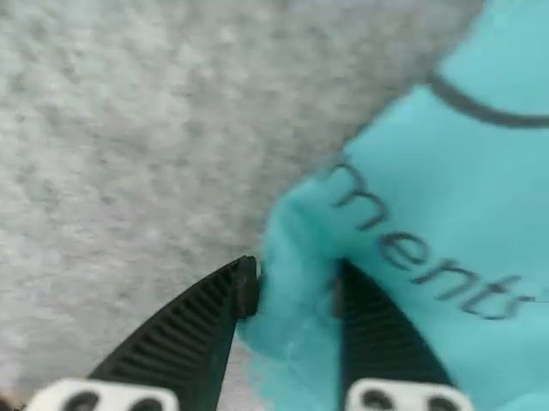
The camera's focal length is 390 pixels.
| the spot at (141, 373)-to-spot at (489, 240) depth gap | 2.4 cm |
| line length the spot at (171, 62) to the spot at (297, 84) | 3.3 cm |
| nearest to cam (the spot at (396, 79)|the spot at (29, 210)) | the spot at (396, 79) |
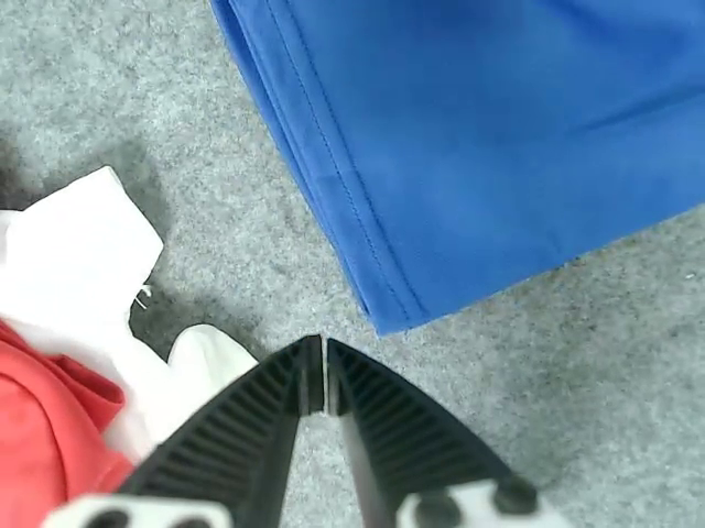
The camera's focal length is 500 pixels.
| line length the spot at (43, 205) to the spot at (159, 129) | 5.3 cm |
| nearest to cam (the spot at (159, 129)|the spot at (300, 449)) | the spot at (159, 129) |
